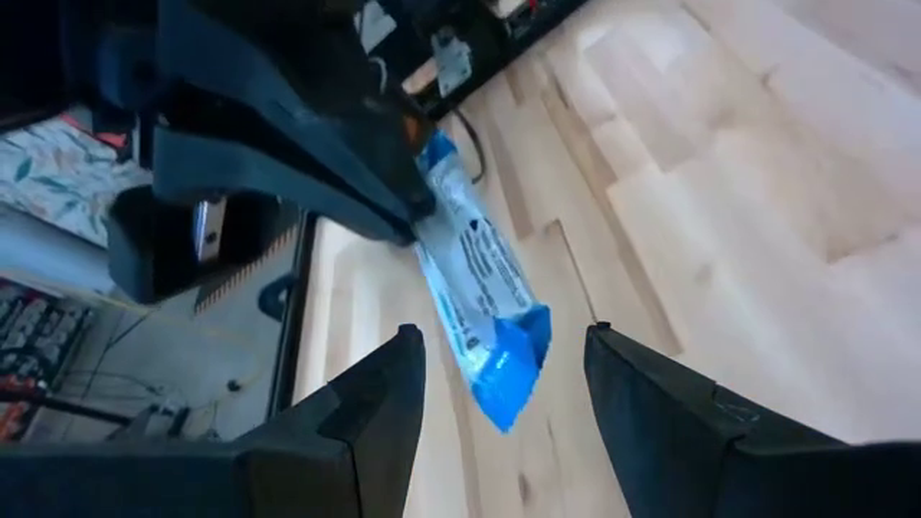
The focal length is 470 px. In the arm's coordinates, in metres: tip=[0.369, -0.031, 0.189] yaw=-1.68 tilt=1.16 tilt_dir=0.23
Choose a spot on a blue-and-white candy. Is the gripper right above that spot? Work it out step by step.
Blue-and-white candy: at (482, 281)
Where the gripper would land: (507, 344)
Gap right in the image ≈ -0.002 m
Gap up in the image ≈ 0.015 m
Image right, in the arm's axes = (cos(yaw), sin(yaw)) = (cos(-1.68), sin(-1.68)) = (-0.109, -0.994)
Image up, in the arm's axes = (-sin(yaw), cos(yaw)) = (0.994, -0.109)
Move = gap right × image right + gap up × image up = -0.002 × (-0.109, -0.994) + 0.015 × (0.994, -0.109) = (0.015, 0.000) m
Target = tip + move = (0.369, -0.031) + (0.015, 0.000) = (0.384, -0.031) m
Distance to move = √(0.015² + 0.000²) = 0.015 m
Lined up (within 0.02 m)? 0.015 < 0.02, so yes
